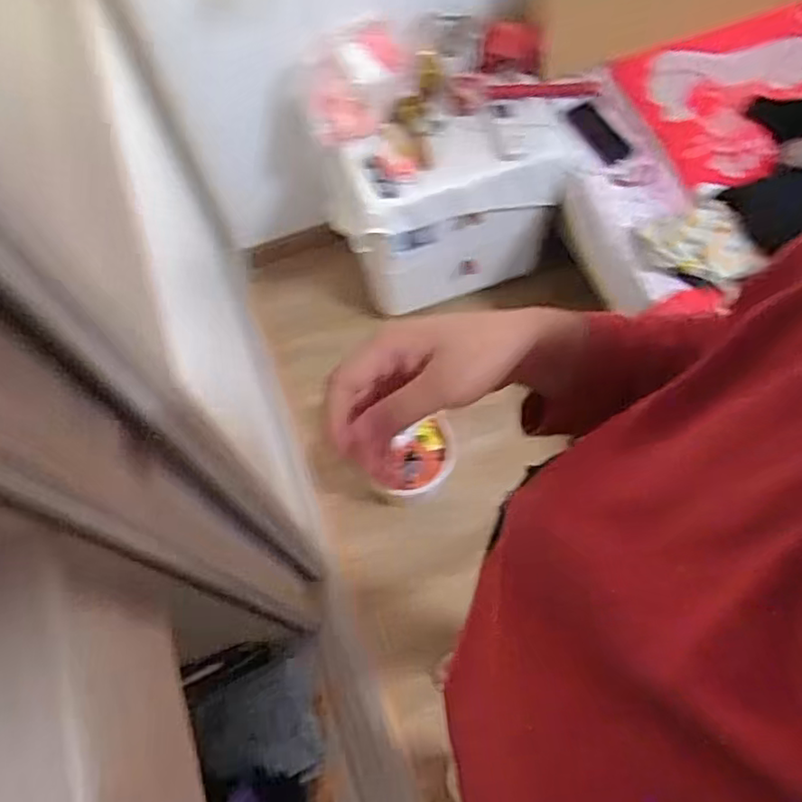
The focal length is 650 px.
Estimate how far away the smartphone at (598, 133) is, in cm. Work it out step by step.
Opposite edges: (574, 106), (623, 160)
Real size across the line of sight ≈ 14.8 cm
Size in the image = √((623 - 574)² + (160 - 106)²) = 73 px
Depth = focal length × real size / size in the image = 650 × 14.8 / 73 = 131.8 cm
